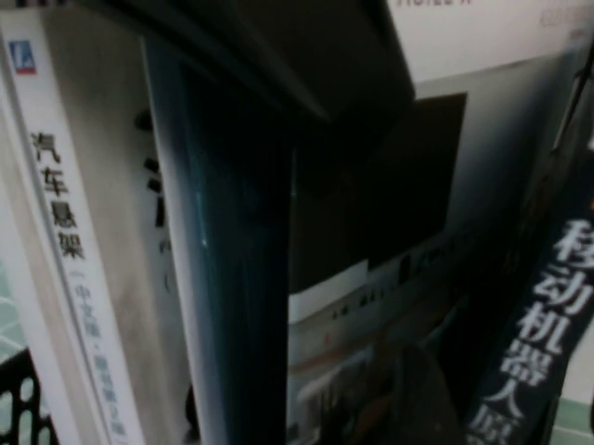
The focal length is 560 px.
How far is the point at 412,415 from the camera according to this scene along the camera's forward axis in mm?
86

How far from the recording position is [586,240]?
9.1 cm

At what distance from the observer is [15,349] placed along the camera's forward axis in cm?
40.2

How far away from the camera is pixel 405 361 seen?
0.343ft

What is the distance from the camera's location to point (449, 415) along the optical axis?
86mm
